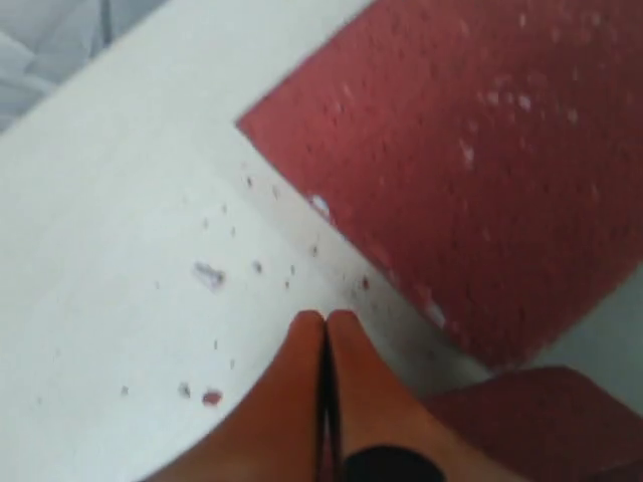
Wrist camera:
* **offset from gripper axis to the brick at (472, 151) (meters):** 0.046 right, 0.037 up
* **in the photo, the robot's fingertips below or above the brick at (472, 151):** below
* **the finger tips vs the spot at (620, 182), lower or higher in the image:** lower
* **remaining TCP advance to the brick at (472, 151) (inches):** 2.0
